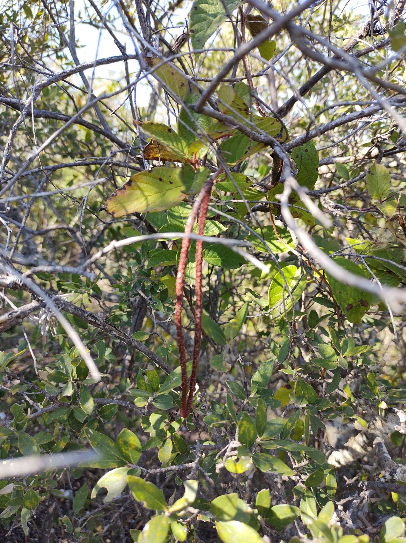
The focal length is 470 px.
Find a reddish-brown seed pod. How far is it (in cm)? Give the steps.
Location: (181, 283)
Edge pixels: (183, 416), (206, 182)
Size in pixels = sqrt((206 - 183)^2 + (416 - 182)^2) = 235 px
True size: about 22.2 cm
Depth = focal length * true size / size in pixels = 470 * 22.2 / 235 = 44.4 cm
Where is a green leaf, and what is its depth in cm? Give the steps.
Location: (147, 192)
Edge pixels: (102, 208), (179, 181)
Size in pixels = sqrt((179 - 102)^2 + (208 - 181)^2) = 82 px
True size: about 8.7 cm
Depth = focal length * true size / size in pixels = 470 * 8.7 / 82 = 49.9 cm
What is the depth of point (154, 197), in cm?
49.9
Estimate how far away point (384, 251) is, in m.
0.659
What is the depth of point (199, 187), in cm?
46.5
